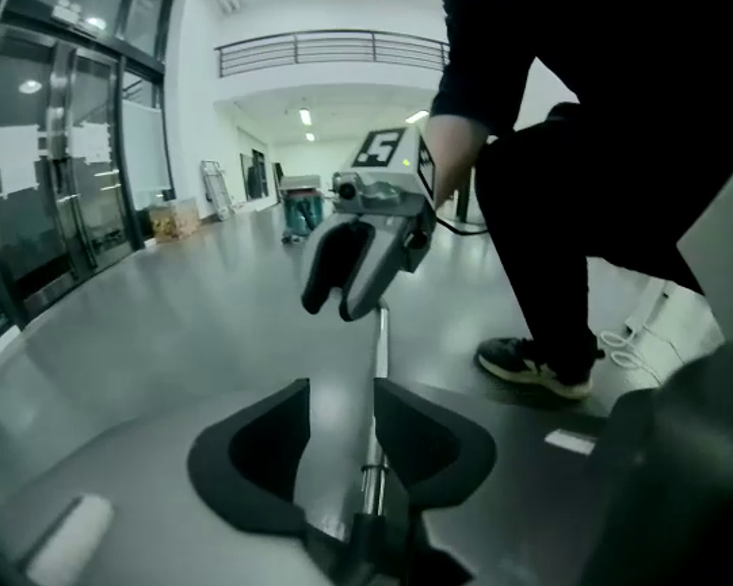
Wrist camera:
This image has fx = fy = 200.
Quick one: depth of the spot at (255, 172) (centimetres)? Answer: 430.8 cm
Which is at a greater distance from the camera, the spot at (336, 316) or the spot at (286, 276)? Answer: The spot at (286, 276)
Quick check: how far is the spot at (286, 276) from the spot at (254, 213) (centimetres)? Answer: 309.3 cm
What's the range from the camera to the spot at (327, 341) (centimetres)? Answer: 55.8 cm
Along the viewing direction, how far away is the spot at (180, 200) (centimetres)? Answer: 175.4 cm
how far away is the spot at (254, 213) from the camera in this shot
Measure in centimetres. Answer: 317.2 cm
